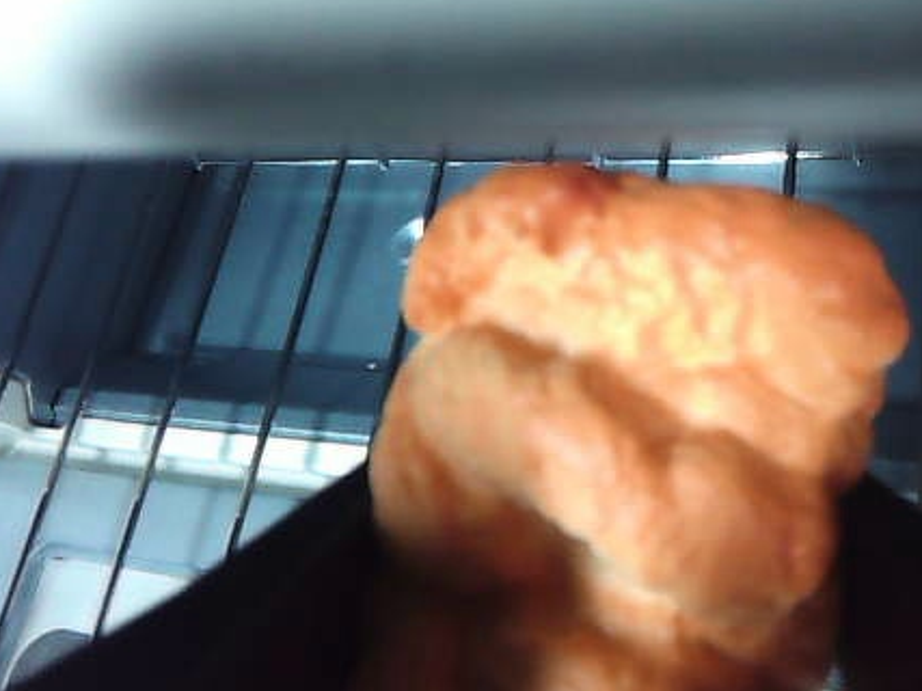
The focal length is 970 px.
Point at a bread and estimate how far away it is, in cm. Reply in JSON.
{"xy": [627, 430], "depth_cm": 8.8}
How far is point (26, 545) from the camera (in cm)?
24.4
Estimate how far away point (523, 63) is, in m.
0.083
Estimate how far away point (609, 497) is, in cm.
8.5
